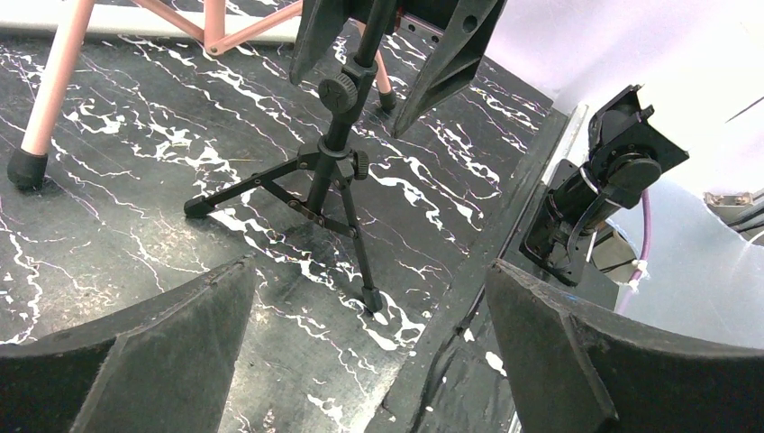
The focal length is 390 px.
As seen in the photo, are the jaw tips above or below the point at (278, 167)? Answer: Below
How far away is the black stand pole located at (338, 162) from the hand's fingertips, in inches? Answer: 5.3
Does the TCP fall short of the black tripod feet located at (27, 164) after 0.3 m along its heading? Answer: No
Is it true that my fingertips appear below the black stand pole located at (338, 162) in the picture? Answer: Yes
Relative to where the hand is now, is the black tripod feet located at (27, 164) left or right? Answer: left
